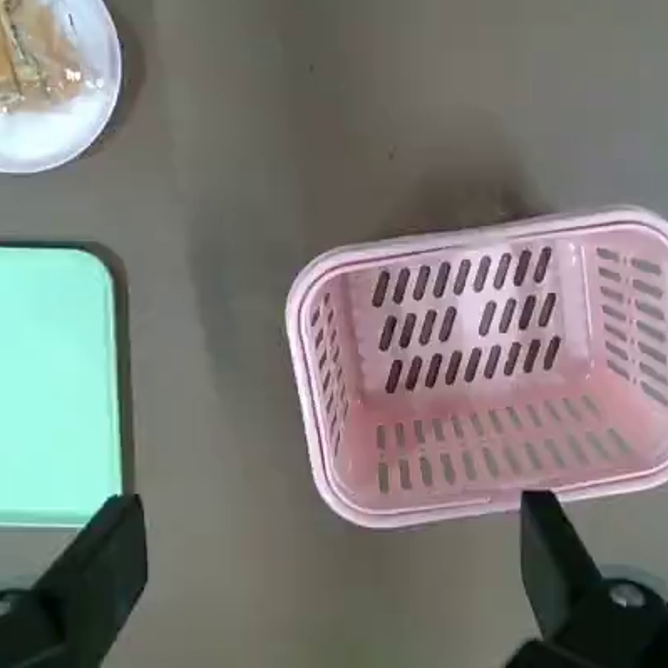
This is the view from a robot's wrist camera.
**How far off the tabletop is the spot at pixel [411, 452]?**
Approx. 2.8 inches

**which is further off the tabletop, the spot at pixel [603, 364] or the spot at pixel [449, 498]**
The spot at pixel [449, 498]

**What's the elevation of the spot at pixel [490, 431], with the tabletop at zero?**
Approx. 2.2 inches

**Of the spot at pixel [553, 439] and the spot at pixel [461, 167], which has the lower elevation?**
The spot at pixel [461, 167]

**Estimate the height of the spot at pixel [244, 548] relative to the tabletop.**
Approx. 0.0 inches

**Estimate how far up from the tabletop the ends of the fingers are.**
Approx. 16.8 inches

